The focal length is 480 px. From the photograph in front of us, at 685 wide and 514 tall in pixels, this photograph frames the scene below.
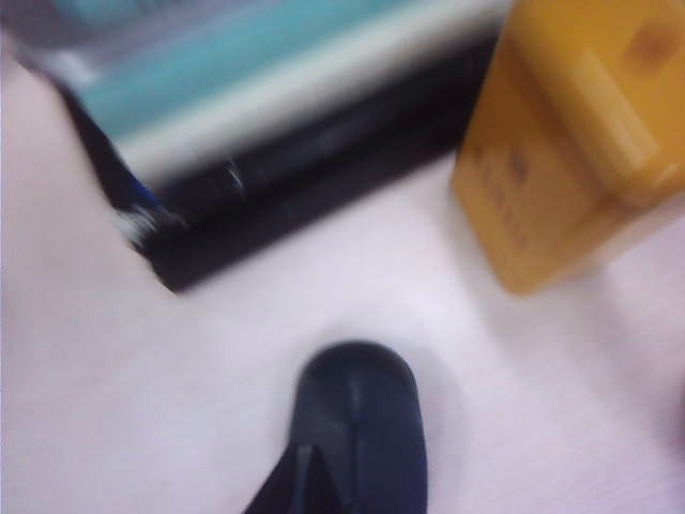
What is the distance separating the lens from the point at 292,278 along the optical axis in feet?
0.844

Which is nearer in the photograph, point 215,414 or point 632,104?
point 632,104

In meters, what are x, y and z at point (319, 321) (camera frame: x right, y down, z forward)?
(-0.017, 0.033, 0.250)

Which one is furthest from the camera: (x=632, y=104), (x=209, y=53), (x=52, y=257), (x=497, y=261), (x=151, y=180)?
(x=52, y=257)

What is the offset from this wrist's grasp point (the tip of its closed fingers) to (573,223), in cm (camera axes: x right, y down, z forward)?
(8.4, -5.0, 6.9)

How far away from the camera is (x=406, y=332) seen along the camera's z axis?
0.809 ft

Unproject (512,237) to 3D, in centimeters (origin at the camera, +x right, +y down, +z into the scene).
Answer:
(7.0, -0.9, 21.1)

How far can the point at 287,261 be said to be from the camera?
0.854 feet

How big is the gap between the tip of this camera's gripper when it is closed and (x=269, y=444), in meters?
0.150

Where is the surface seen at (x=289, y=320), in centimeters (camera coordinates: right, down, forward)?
(-3.2, 3.2, 25.0)

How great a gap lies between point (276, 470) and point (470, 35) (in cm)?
22.5

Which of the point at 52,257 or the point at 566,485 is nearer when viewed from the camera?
the point at 566,485

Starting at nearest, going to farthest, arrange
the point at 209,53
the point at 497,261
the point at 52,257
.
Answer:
the point at 209,53
the point at 497,261
the point at 52,257

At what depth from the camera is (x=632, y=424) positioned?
23.0 centimetres

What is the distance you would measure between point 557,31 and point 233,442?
0.700 ft

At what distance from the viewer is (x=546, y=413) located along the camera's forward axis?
233mm

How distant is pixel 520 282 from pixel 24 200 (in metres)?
0.272

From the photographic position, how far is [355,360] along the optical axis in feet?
0.711

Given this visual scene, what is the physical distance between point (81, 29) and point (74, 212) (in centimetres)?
12.0

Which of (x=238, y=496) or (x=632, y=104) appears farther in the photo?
(x=238, y=496)

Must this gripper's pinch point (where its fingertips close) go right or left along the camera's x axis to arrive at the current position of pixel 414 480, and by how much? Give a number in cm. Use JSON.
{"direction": "right", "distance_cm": 3.5}

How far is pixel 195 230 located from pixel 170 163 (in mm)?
32

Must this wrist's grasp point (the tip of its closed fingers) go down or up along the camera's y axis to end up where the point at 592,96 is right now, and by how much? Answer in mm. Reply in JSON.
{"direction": "up", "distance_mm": 82}

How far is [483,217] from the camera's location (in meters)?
0.233

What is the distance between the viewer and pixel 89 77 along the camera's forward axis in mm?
184

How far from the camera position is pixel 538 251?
0.194 m

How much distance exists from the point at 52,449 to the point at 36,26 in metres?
0.189
